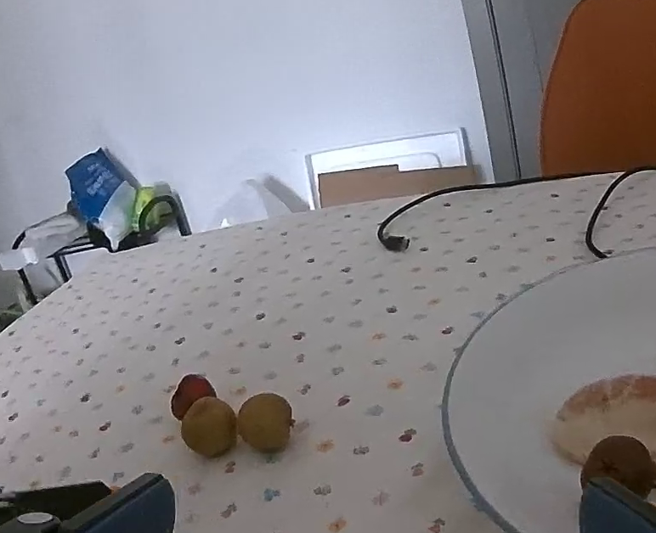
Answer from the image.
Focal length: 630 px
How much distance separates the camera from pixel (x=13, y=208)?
Roughly 7.4 ft.
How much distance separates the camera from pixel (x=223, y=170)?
Roughly 6.4 ft.
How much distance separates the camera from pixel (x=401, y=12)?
Roughly 5.3 ft.
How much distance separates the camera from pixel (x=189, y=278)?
Roughly 1.7 ft.
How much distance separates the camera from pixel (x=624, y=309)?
Roughly 0.9 ft.
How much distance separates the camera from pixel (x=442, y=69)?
Roughly 5.4 ft.
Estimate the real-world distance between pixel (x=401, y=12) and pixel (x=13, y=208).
Roughly 5.3 ft.
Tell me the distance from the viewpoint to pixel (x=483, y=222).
Roughly 1.5 ft.
